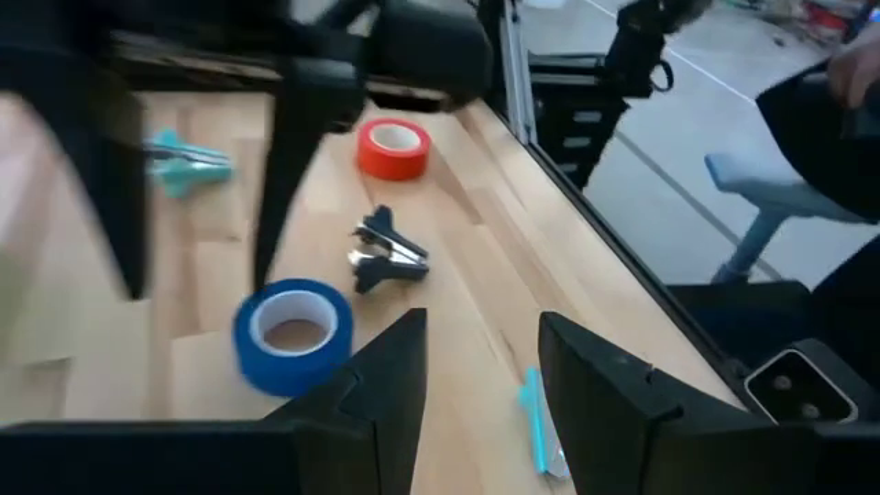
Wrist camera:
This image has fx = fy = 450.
the red tape roll at (392, 139) grip opening: 58 mm
depth to the blue tape roll at (279, 370): 213 mm
the blue tape roll at (279, 370) to the red tape roll at (392, 139) dist: 239 mm
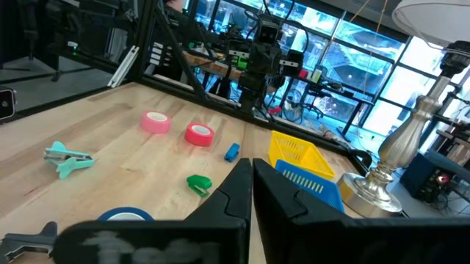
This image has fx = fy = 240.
the pink tape roll at (156, 122) grip opening: 57 mm
depth to the blue tape roll at (131, 213): 257 mm
the pink tape roll at (156, 122) to the blue tape roll at (131, 213) dist: 260 mm
